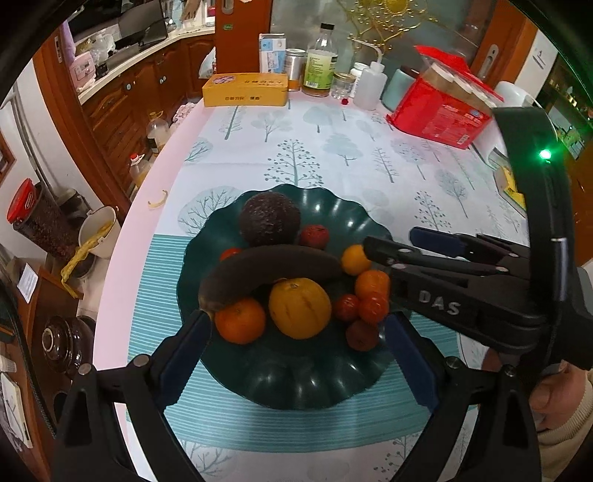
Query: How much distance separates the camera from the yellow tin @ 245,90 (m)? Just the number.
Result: 0.367
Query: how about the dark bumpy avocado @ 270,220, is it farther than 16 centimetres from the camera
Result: yes
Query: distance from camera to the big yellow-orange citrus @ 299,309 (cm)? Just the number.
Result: 16.8
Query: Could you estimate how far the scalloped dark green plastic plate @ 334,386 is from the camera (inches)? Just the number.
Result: 6.9
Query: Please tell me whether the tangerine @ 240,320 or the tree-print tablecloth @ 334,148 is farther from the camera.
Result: tree-print tablecloth
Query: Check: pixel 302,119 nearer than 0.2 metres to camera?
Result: no
